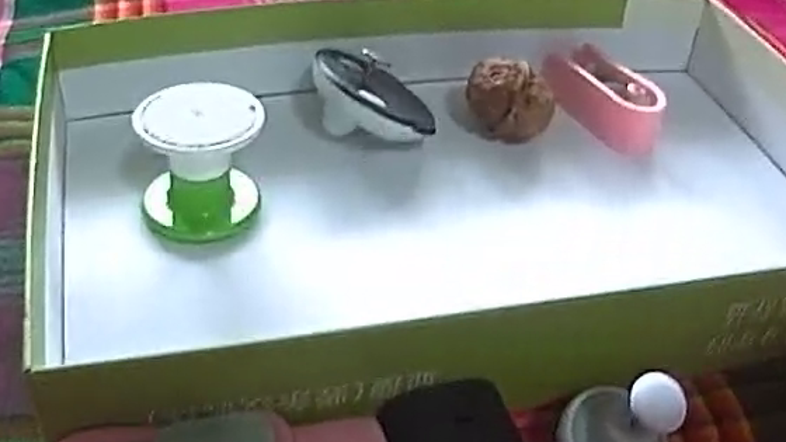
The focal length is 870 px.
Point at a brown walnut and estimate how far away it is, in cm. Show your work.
Location: (511, 97)
Edges: (488, 59), (528, 141)
Apparent span = √((528 − 488)² + (141 − 59)²) = 91 px
Real span ≈ 2.8 cm
Distance from the camera = focal length × real span / apparent span = 870 × 2.8 / 91 = 26.8 cm
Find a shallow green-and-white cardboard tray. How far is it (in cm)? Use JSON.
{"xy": [462, 347], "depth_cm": 17.1}
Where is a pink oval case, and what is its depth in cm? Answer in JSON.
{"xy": [609, 97], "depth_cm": 26.1}
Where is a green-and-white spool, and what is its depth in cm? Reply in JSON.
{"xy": [198, 164], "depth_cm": 22.0}
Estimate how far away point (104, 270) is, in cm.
22.2
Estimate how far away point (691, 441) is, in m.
0.189
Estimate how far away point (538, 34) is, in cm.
28.6
